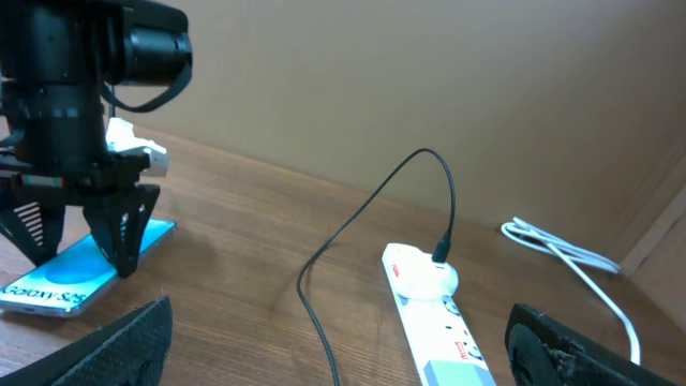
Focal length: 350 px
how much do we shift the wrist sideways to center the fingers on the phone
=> 219 mm to the left.
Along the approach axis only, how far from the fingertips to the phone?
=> 136 mm more.
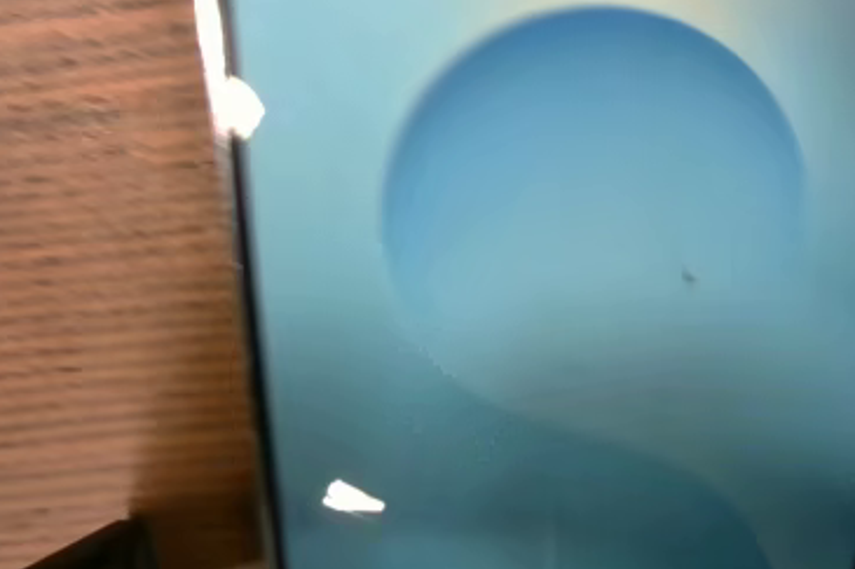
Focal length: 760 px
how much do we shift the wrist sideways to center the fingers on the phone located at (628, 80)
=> 10 mm to the right.
